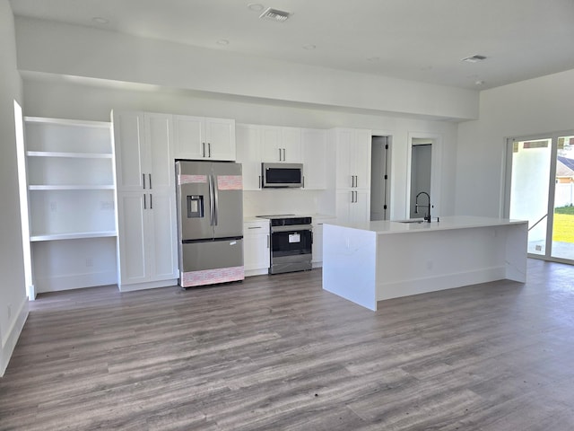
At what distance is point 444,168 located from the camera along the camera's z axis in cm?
796

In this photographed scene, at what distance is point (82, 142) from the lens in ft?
16.0

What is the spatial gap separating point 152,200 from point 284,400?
3.36 m

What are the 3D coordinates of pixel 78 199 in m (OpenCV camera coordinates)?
(-2.79, -0.21, 4.92)

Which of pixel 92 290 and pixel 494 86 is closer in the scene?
pixel 92 290

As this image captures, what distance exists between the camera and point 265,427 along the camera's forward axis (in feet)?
6.77

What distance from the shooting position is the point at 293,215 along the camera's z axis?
5.98m

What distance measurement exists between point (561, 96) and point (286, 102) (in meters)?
4.67

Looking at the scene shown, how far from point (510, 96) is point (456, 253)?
398 centimetres

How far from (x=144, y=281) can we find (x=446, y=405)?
3879mm

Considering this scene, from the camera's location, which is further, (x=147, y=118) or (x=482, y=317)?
(x=147, y=118)

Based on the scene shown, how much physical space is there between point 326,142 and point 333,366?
4327mm

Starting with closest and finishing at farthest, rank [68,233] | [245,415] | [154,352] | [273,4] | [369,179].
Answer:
[245,415], [154,352], [273,4], [68,233], [369,179]

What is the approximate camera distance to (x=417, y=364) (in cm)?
279

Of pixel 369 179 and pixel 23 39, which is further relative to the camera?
pixel 369 179

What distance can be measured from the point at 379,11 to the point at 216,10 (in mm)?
1732

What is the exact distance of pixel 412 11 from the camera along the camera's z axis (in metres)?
3.93

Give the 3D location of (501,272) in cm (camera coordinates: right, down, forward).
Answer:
(309, 82, 530)

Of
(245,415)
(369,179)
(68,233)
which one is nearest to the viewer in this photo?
(245,415)

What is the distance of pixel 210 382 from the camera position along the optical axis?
8.37ft

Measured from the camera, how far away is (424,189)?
8.95 m

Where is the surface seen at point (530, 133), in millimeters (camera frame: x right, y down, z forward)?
(4446, -1498, 6723)

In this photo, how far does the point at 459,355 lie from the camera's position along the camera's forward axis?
2934mm
